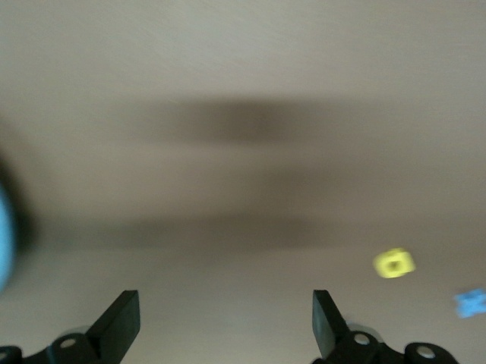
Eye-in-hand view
Q1. Left or right of the gripper: the blue plate @ (7, 239)?
A1. left

Q2. How much approach distance remains between the fingertips and the blue plate @ (7, 239)?
A2. 5.1 centimetres

Q3. In the wrist camera, up or down from the end effector centerline, how far is the blue plate @ (7, 239)?
A3. 1.8 centimetres up

